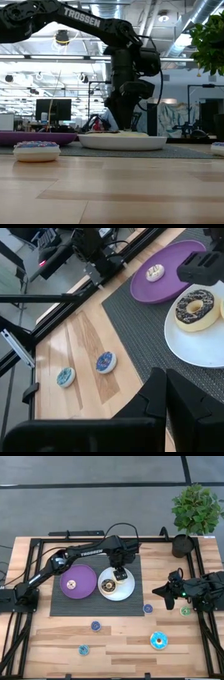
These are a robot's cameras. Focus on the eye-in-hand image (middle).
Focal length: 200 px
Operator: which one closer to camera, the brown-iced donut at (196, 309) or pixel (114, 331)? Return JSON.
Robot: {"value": "brown-iced donut at (196, 309)"}
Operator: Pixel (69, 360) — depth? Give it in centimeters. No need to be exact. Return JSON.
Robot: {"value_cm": 56}
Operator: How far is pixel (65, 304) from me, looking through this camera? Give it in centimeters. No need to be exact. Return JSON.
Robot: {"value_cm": 72}
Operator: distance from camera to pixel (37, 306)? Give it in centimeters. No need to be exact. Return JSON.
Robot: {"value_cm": 339}
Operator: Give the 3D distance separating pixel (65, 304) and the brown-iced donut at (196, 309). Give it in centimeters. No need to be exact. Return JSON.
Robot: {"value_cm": 50}
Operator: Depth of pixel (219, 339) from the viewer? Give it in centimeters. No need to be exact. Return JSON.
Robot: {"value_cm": 30}
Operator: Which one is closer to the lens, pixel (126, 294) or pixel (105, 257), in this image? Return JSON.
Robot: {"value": "pixel (126, 294)"}
